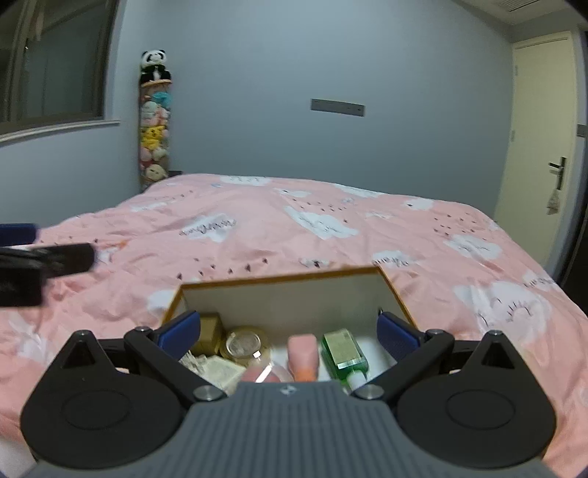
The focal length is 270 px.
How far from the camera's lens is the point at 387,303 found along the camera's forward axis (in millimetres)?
358

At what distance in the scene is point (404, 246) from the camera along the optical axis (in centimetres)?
80.9

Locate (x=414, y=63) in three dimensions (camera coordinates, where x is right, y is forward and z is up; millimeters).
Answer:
(1047, 1756, 1542)

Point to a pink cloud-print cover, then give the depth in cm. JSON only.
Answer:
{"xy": [257, 235], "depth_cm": 71.1}

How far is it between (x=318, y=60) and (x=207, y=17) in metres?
1.081

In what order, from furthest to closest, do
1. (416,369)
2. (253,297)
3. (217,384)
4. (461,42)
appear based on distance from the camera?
1. (461,42)
2. (253,297)
3. (217,384)
4. (416,369)

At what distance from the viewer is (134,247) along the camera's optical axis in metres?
0.631

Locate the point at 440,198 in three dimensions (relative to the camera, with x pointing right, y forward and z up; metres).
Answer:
(1.351, 2.193, 0.442)

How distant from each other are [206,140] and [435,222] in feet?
6.333

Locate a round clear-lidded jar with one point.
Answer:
[244, 344]

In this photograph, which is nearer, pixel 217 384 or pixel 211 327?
pixel 217 384

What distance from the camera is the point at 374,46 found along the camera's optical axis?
174.1cm

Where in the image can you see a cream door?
(540,121)

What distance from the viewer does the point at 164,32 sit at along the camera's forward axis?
1.724 meters

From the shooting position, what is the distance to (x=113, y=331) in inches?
15.23

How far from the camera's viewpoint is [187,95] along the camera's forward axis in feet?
6.557

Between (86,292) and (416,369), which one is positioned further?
(86,292)

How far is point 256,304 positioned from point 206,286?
0.262 ft

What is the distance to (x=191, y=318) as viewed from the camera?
11.7cm

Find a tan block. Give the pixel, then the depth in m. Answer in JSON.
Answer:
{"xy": [209, 331], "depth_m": 0.374}

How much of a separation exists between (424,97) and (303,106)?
104.5 cm
